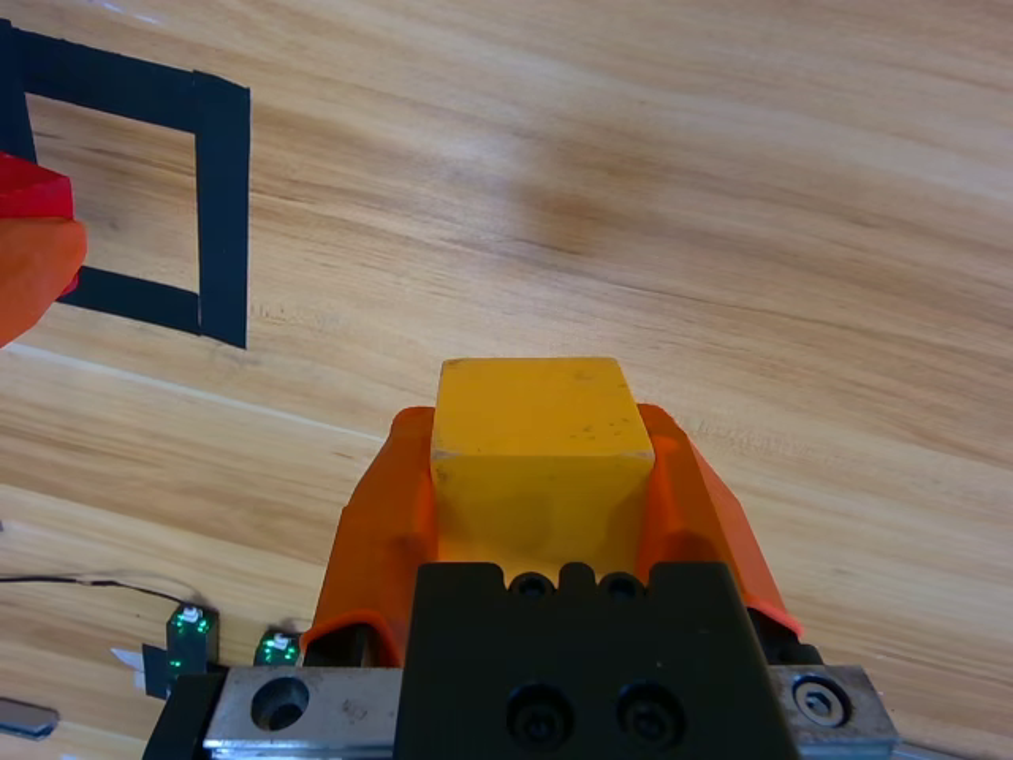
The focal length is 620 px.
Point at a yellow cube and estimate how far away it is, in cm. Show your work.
Location: (538, 445)
Endpoints: (431, 470), (652, 470)
Apparent size = 652 - 431 = 221 px
True size ≈ 4.3 cm
Distance = focal length × true size / apparent size = 620 × 4.3 / 221 = 12.1 cm
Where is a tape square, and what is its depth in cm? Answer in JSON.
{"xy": [223, 208], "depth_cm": 23.0}
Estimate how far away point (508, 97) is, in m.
0.200
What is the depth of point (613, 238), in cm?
21.9
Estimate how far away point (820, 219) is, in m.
0.208
